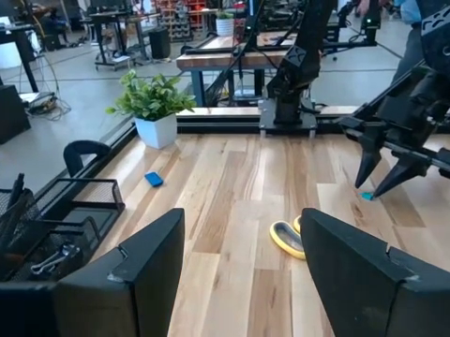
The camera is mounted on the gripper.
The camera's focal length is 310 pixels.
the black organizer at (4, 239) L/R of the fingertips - left
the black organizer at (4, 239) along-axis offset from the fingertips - 175 mm
